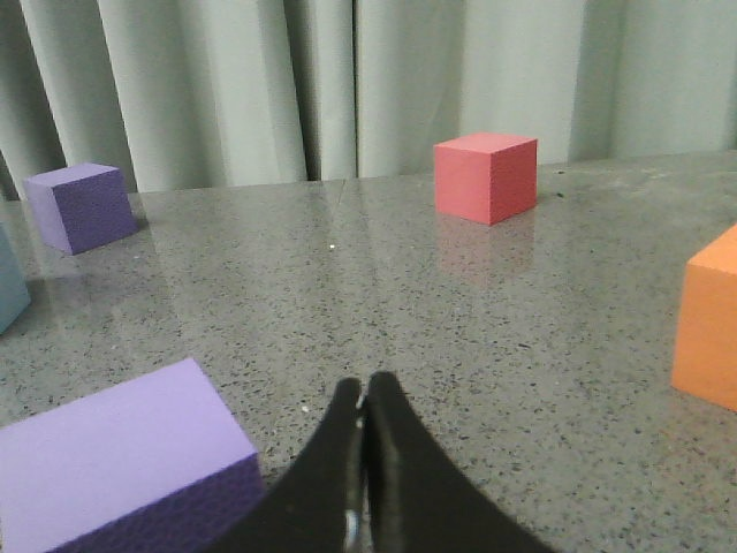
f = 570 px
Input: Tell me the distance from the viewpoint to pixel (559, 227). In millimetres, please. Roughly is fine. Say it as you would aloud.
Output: Four hundred forty-four millimetres
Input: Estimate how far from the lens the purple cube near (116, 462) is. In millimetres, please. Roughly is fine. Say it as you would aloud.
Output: One hundred fifty-four millimetres
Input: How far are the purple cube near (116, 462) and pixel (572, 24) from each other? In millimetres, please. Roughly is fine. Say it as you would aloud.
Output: Five hundred seventy-two millimetres
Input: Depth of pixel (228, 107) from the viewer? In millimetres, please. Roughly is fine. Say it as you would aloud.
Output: Six hundred twenty-nine millimetres
